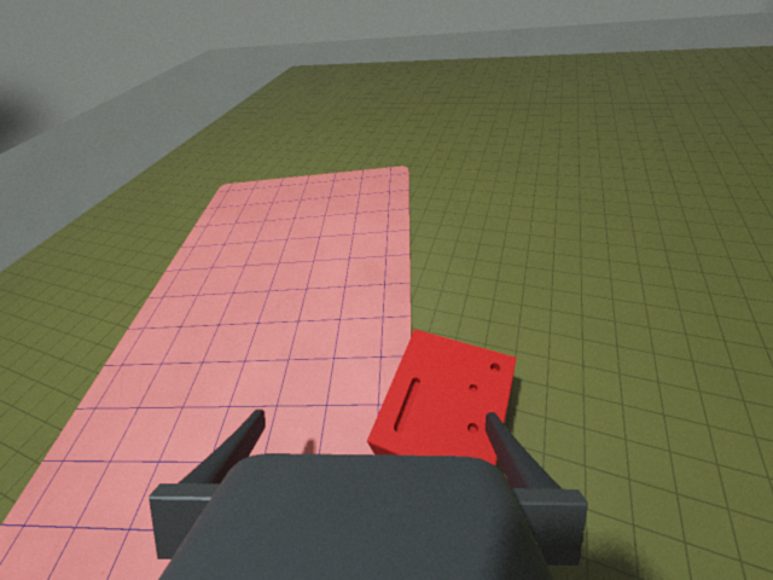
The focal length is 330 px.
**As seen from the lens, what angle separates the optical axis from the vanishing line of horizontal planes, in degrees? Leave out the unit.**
49

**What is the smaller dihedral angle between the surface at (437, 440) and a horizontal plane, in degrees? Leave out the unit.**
0

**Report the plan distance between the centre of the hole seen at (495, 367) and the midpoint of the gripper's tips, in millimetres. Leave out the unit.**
69

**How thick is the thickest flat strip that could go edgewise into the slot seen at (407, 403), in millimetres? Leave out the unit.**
5

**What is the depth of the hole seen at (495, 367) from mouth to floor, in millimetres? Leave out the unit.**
6

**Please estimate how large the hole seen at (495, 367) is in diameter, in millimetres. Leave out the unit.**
5

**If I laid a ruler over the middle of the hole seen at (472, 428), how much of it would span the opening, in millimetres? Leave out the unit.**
5

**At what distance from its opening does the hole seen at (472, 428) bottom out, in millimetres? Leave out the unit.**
6

